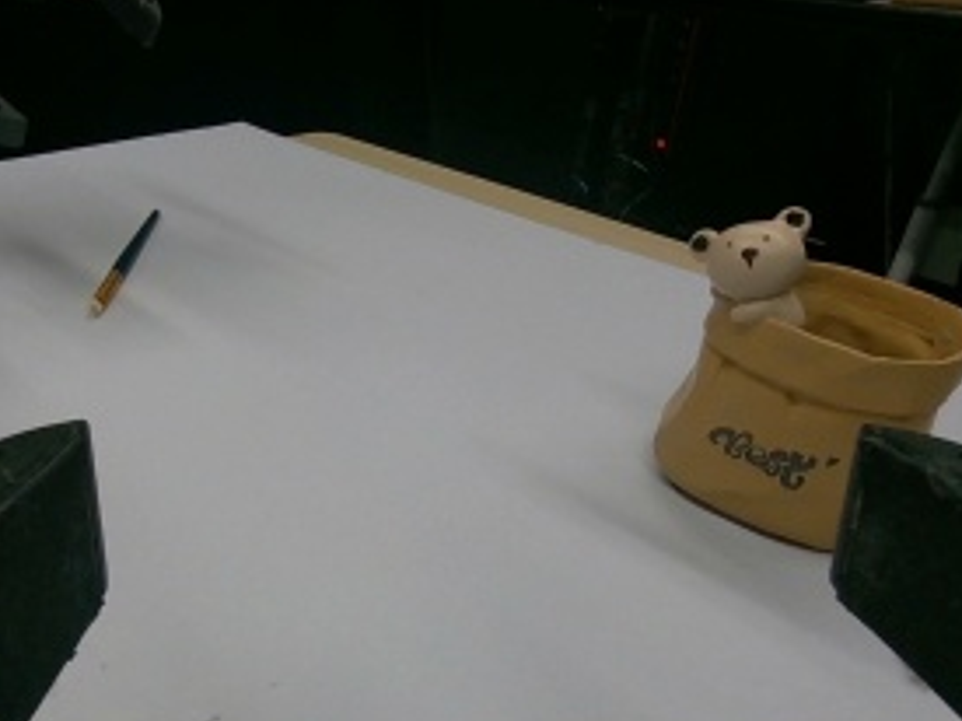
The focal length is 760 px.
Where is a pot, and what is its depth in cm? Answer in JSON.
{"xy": [802, 404], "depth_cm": 23.4}
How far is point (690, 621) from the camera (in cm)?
23.1
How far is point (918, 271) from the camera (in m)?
1.411
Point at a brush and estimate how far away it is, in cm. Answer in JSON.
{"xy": [127, 267], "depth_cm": 42.9}
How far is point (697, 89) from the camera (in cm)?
181.7
